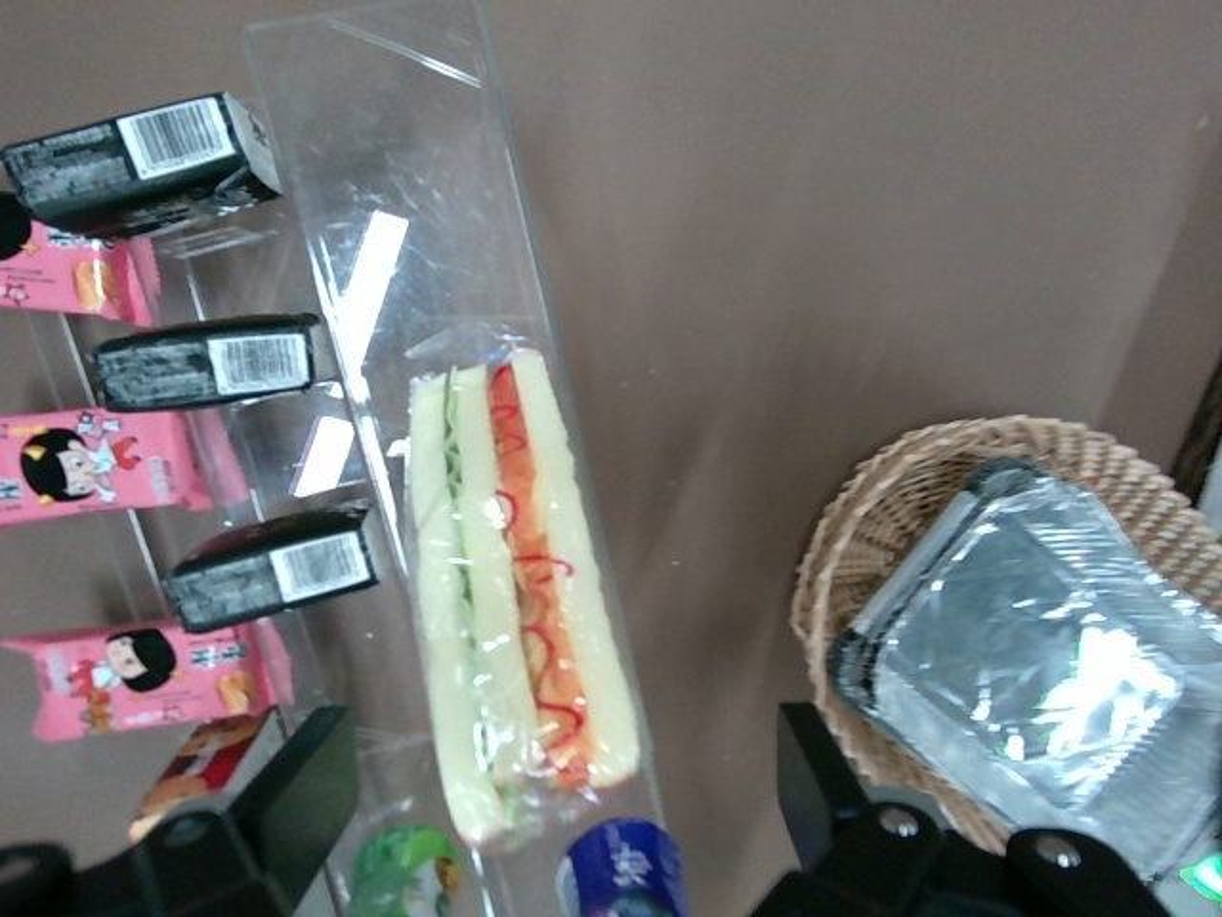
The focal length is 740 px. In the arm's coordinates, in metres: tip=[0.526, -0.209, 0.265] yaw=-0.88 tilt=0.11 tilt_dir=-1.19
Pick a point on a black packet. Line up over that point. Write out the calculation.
Black packet: pixel (138, 172)
Going straight down, the gripper lands at: (568, 637)
Gap right in the image ~ -0.137 m
Gap up in the image ~ 0.136 m
Image right, in the arm's axes = (cos(yaw), sin(yaw)) = (cos(-0.88), sin(-0.88)) = (0.637, -0.771)
Image up, in the arm's axes = (-sin(yaw), cos(yaw)) = (0.771, 0.637)
Move = gap right * image right + gap up * image up = -0.137 * (0.637, -0.771) + 0.136 * (0.771, 0.637) = (0.018, 0.192) m
Target = tip + move = (0.526, -0.209) + (0.018, 0.192) = (0.544, -0.017) m
Distance to move = sqrt(0.018**2 + 0.192**2) = 0.193 m
Already lined up (within 0.02 m)? 0.193 >= 0.02, so no
